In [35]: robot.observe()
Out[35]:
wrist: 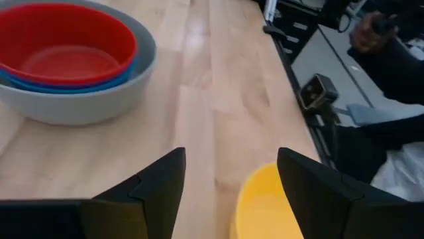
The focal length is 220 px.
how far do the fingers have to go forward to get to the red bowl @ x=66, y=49 About 6.1 in.
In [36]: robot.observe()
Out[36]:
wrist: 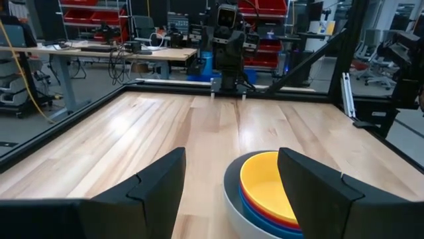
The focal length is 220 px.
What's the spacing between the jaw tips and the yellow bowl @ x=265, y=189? About 7.8 in.
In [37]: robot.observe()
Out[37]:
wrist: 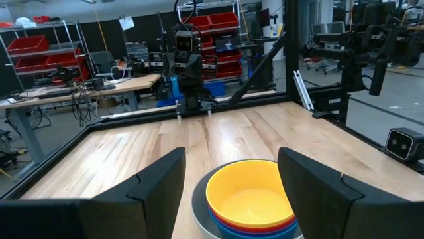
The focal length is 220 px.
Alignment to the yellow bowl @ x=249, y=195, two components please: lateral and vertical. Right: 1.6 in; down: 5.6 in.
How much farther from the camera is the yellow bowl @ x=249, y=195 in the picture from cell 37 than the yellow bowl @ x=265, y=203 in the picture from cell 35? 2.9 in.
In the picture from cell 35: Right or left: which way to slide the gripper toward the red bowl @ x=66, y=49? Left.
